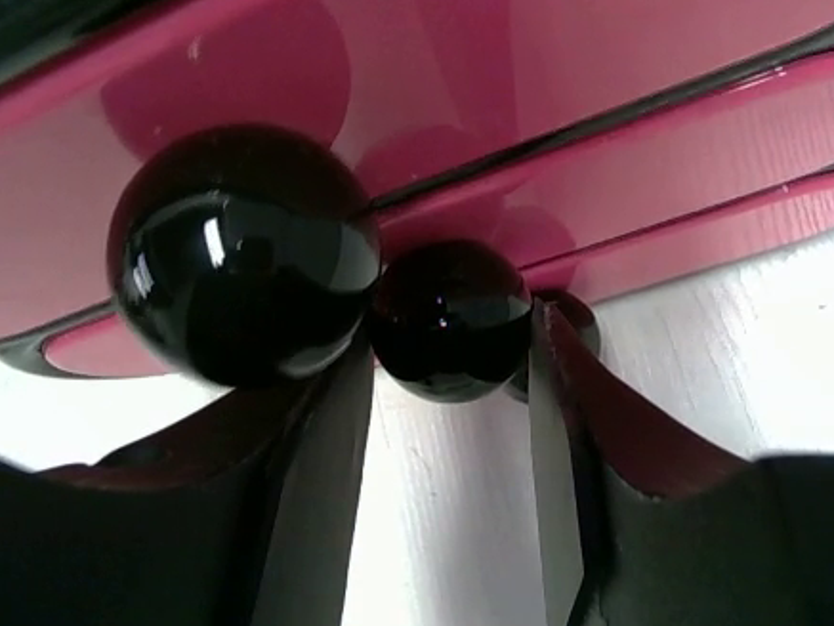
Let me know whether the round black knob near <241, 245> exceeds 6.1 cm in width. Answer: nope
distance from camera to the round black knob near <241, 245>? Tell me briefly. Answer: Somewhere near 7.6 cm.
